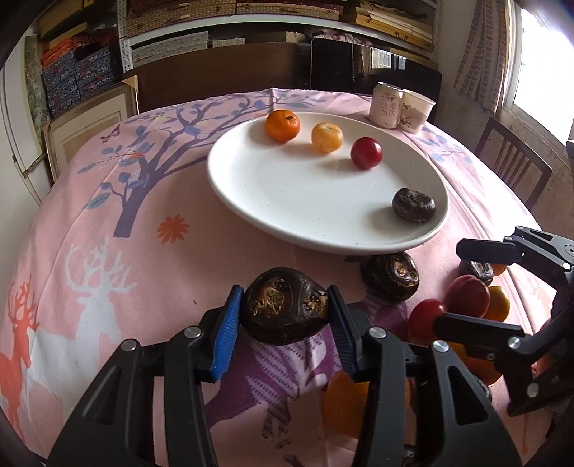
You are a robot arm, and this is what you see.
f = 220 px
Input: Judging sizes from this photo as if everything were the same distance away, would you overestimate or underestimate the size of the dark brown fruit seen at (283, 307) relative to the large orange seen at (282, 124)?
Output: overestimate
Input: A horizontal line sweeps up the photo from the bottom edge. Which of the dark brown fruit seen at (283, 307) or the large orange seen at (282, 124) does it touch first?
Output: the dark brown fruit
